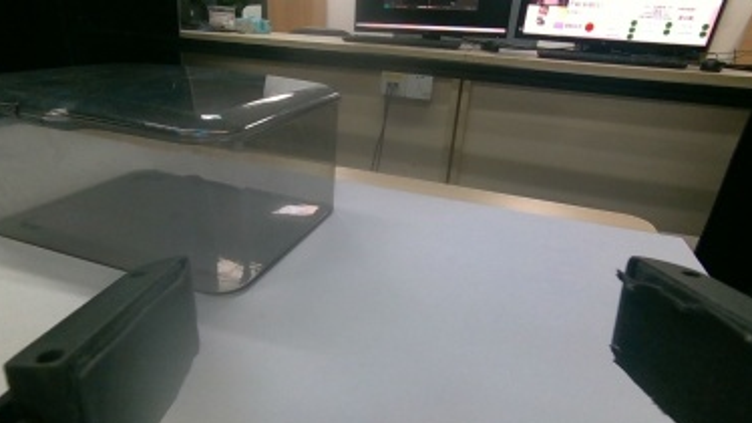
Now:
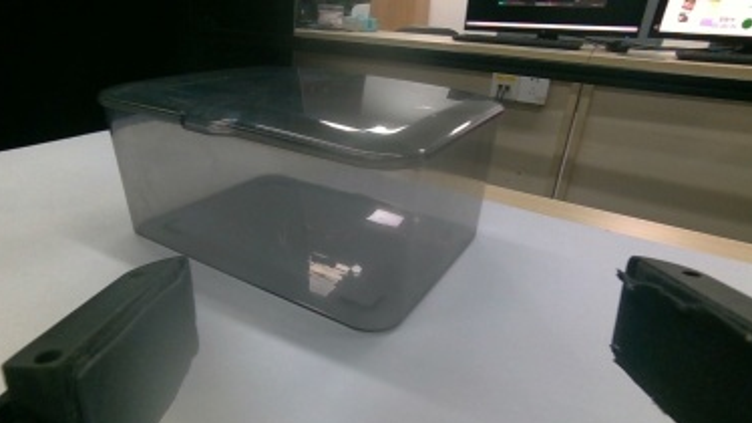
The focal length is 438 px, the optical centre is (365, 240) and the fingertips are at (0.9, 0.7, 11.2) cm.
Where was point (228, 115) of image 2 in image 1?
[63, 104]
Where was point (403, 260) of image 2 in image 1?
[244, 229]
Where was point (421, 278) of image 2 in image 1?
[267, 246]
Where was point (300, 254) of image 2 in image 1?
[163, 237]
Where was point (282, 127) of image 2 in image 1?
[114, 113]
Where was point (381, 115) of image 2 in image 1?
[212, 99]
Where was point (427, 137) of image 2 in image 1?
[253, 116]
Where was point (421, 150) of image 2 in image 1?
[246, 126]
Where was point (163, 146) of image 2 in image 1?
[5, 139]
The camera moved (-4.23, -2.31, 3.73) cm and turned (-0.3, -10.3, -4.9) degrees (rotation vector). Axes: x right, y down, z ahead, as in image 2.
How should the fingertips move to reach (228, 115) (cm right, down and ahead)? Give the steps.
In image 1: (63, 104)
Lens distortion: small
Corrected for the turn = (63, 104) rotated by (0.3, 10.3, 4.9) degrees = (178, 95)
Disparity in x = 178 - 228 = -50 px
Pixels from centre = 178 - 365 = -187 px
Depth = (focal length · move right - pixels from centre · move ahead) / disparity = (438 · (-4.23) - (-187) · 3.73) / (-50) = (-1852.74 - (-697.51)) / (-50) = -1155.23 / (-50) = 23.1 cm
Right of the camera = (x - centre x) · depth / focal length = (228 - 365) · 23.1 / 438 = -7.2 cm
Down from the camera = (y - centre y) · depth / focal length = (115 - 240) · 23.1 / 438 = -6.6 cm
From the fingertips = (right, down, depth) - fingertips = (-7.2, -6.6, 23.1) - (0.9, 0.7, 11.2) = (-8.1, -7.3, 11.9) cm
Between the fingers? no
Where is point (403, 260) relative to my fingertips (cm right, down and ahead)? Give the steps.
In image 1: (244, 229)
Lens distortion: small
Corrected for the turn = (244, 229) rotated by (0.3, 10.3, 4.9) degrees = (327, 220)
Disparity in x = 327 - 403 = -76 px
Pixels from centre = 327 - 365 = -38 px
Depth = (focal length · move right - pixels from centre · move ahead) / disparity = (438 · (-4.23) - (-38) · 3.73) / (-76) = (-1852.74 - (-141.74)) / (-76) = -1711 / (-76) = 22.5 cm
Right of the camera = (x - centre x) · depth / focal length = (403 - 365) · 22.5 / 438 = 2.0 cm
Down from the camera = (y - centre y) · depth / focal length = (260 - 240) · 22.5 / 438 = 1.0 cm
From the fingertips = (right, down, depth) - fingertips = (2.0, 1.0, 22.5) - (0.9, 0.7, 11.2) = (1.1, 0.3, 11.3) cm
Between the fingers? no
